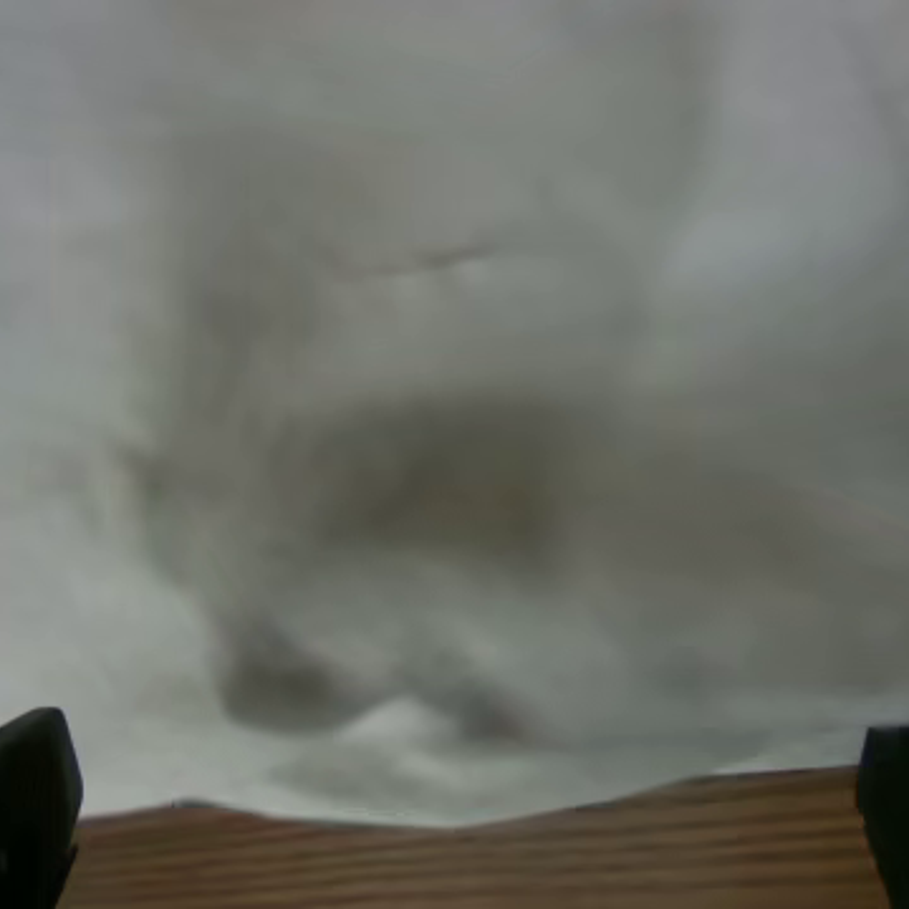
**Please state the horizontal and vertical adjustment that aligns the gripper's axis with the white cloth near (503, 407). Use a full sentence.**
Aligning the claw with the white cloth near (503, 407) in the tool frame takes 0.2 cm to the right and 3.9 cm up.

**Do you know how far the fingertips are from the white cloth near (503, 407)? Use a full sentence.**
The white cloth near (503, 407) is located 4.0 cm from the end effector's fingertips.

